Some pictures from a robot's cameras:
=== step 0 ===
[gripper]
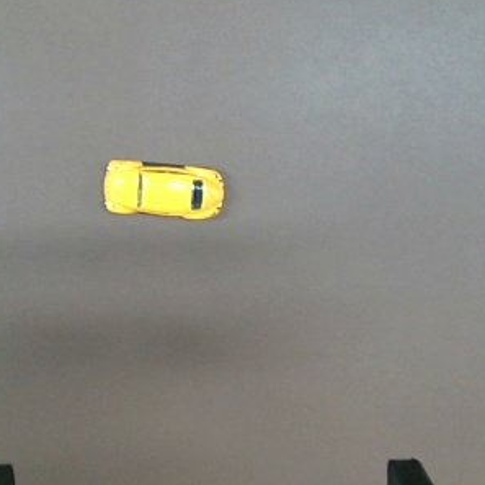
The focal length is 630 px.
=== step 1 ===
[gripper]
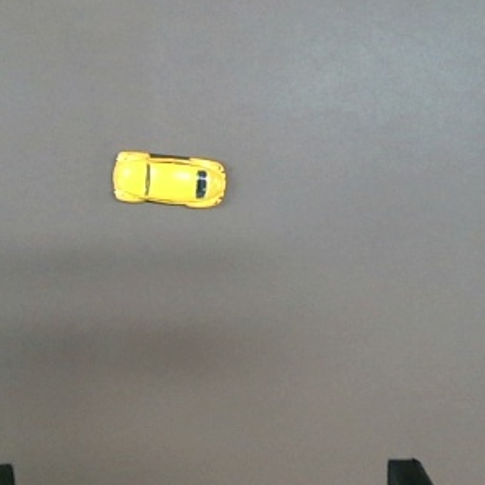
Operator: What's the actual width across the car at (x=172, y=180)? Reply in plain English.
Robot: The car at (x=172, y=180): about 4.3 cm.
